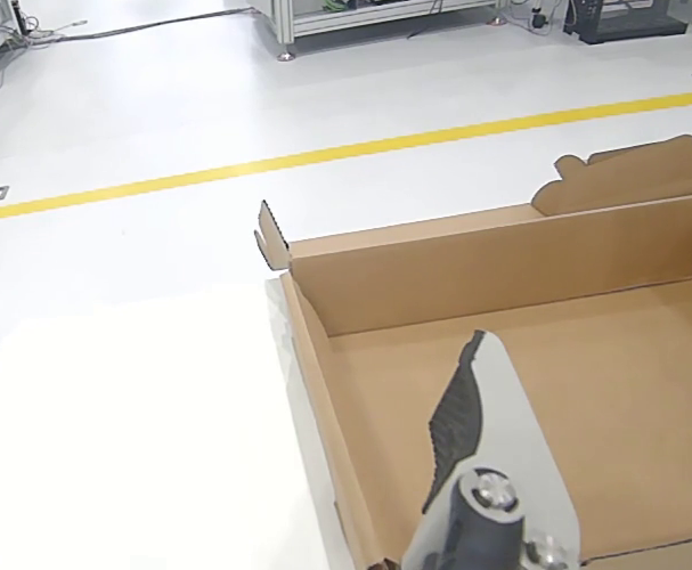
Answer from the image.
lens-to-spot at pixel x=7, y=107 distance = 2.7 meters
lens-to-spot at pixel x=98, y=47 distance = 3.3 meters
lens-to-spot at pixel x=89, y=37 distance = 3.5 meters
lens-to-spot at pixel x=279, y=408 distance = 0.4 meters
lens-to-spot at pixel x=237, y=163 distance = 2.1 meters
